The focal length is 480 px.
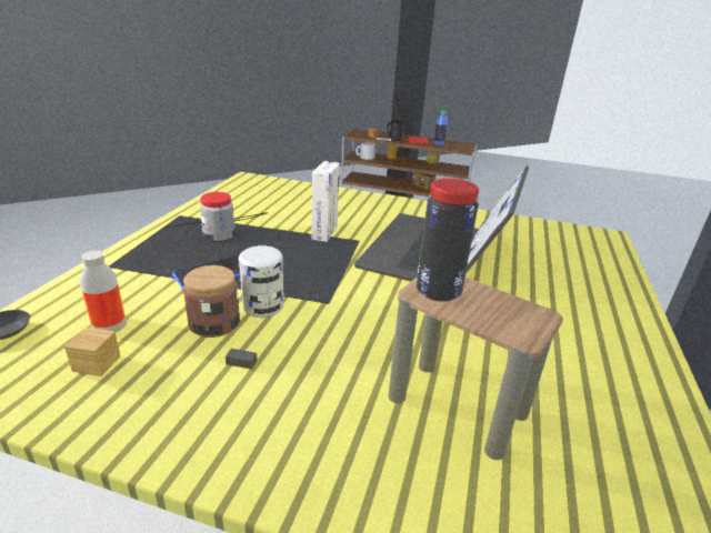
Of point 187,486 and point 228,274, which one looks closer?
point 187,486

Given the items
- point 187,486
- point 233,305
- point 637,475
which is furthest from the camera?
point 233,305

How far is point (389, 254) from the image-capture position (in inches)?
41.99

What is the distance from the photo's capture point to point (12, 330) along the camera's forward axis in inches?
30.90

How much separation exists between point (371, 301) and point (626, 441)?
462mm

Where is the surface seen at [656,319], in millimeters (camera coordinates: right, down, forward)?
(572, 100, 916)

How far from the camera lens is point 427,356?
0.737 m

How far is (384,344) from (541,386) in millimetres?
251

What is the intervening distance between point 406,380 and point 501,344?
0.174 meters

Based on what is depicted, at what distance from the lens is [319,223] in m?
1.112

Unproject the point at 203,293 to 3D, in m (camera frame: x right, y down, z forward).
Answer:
(-0.238, 0.043, 0.755)

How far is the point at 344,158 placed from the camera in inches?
111.24

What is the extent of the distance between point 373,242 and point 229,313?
43.2 cm

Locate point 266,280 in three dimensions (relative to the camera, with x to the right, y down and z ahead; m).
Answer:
(-0.152, 0.024, 0.816)

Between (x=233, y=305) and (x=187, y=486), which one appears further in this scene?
(x=233, y=305)

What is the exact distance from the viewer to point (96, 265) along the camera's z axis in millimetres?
745

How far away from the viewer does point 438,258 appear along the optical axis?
0.576 metres

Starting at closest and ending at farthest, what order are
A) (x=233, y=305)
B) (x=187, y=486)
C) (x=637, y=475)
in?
(x=187, y=486) < (x=637, y=475) < (x=233, y=305)

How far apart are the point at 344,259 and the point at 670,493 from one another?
2.261 feet

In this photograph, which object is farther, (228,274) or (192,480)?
(228,274)

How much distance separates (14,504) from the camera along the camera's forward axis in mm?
1439

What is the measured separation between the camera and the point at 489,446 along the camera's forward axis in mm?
610

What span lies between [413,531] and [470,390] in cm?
24.7
